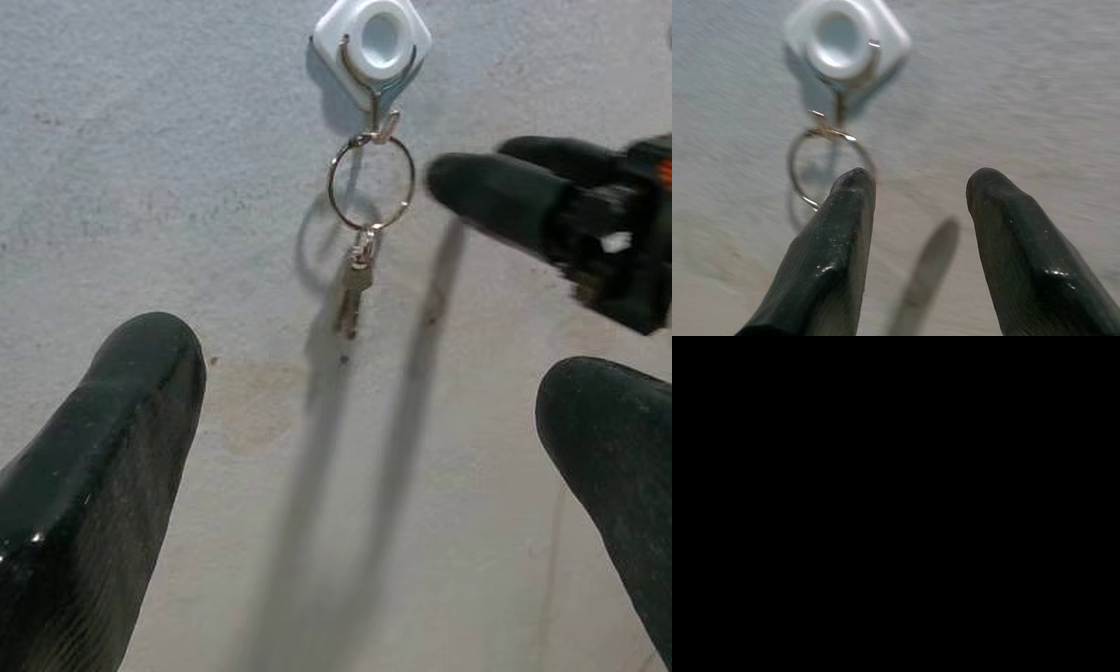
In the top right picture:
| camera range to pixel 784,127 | 5.3 inches. |
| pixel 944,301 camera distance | 5.7 inches. |
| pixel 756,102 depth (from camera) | 5.3 inches. |
